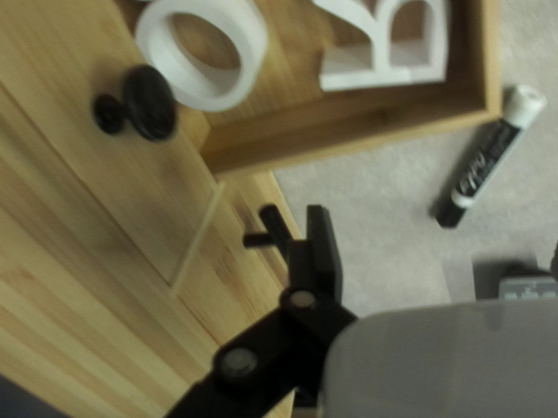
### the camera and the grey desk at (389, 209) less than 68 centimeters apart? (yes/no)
yes

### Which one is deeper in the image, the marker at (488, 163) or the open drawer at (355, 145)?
the marker

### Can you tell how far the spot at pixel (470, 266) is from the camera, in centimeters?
37.5 centimeters

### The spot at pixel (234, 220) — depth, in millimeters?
267 millimeters

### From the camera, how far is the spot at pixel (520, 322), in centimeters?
7.9 centimeters

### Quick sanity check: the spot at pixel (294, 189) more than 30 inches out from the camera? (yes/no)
no

